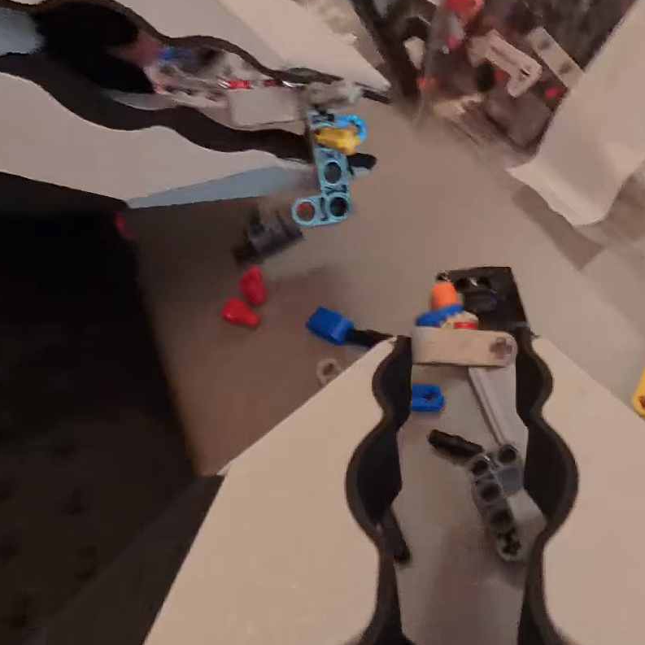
Is pixel (451, 221) less than 100 mm from the camera? Return a boolean. false
How far away from the viewer does the light grey beam at pixel (461, 350) sit (mm)? 137 mm
Compute the norm of the vector from the light grey beam at pixel (461, 350) to pixel (611, 345). I need it in mm. 68 mm
Say how much deeper pixel (68, 313) sits than pixel (611, 345). I need it in mm. 78 mm
76 mm: is pixel (142, 192) farther than that from the camera? Return a boolean. true
how far away is pixel (120, 171) from pixel (451, 221)
I need it in mm. 105 mm
Estimate the distance between the camera and pixel (120, 171). I need it in mm. 187 mm
how far pixel (133, 433) from pixel (142, 192)
I need it in mm. 73 mm
